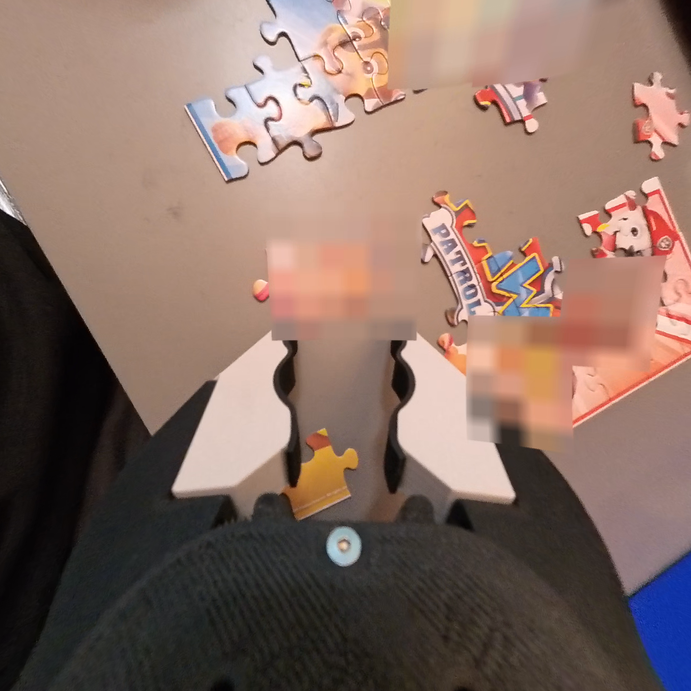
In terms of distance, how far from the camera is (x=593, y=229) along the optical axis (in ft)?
0.61

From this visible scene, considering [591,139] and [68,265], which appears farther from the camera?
[591,139]

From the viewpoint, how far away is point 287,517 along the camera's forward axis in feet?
0.19

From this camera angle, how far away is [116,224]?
0.476 ft

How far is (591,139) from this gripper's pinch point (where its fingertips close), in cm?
19.9

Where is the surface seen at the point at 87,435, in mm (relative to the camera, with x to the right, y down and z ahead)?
(-140, 49, 157)

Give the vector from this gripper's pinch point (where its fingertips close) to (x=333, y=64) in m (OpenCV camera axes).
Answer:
(-0.007, -0.142, 0.009)

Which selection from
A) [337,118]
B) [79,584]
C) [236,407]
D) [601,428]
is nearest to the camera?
[79,584]

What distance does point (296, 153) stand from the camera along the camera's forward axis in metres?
0.16

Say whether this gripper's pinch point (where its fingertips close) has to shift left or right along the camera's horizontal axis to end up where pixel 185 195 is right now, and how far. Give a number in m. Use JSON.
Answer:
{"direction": "left", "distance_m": 0.083}

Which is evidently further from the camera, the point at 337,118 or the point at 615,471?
the point at 615,471

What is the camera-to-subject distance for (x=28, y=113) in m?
0.14

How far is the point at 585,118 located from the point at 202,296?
0.26 meters

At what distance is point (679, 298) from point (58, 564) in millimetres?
406

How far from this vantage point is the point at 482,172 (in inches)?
6.88

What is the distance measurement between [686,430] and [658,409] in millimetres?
26

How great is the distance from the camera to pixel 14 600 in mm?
144

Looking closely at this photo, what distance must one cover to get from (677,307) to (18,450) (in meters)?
0.39

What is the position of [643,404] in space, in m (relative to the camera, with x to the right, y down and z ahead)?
(0.193, 0.038, 0.188)

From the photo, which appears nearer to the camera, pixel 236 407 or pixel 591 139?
pixel 236 407

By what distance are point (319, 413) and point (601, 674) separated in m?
0.13

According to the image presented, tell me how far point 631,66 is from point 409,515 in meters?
0.31

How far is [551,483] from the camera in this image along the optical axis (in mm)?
64

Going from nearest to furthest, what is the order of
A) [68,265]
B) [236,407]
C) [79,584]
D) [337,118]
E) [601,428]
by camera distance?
[79,584] → [236,407] → [68,265] → [337,118] → [601,428]

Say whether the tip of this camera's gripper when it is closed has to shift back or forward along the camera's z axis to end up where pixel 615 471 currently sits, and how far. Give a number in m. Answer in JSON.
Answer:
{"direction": "forward", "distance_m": 0.032}

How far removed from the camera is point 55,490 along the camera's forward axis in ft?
0.48

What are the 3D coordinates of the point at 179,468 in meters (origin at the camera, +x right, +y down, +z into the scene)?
(-0.038, 0.028, 0.066)
